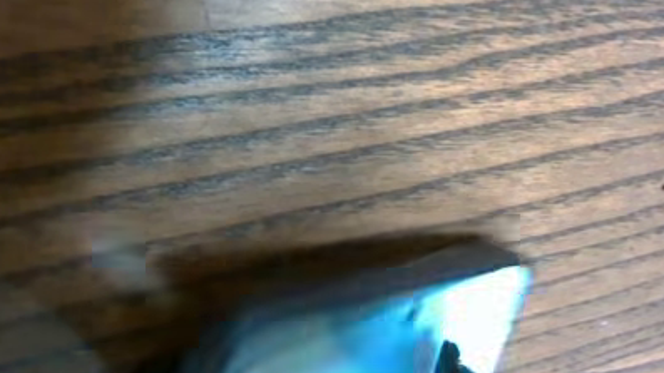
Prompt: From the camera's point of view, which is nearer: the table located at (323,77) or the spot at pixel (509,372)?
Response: table located at (323,77)

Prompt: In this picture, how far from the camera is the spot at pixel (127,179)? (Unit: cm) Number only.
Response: 7.8

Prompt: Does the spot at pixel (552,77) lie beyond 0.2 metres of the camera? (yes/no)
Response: no

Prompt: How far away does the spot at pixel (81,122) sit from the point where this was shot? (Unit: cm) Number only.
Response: 7.2

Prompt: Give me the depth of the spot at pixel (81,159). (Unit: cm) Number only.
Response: 7.4

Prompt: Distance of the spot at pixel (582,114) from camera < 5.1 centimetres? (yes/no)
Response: no

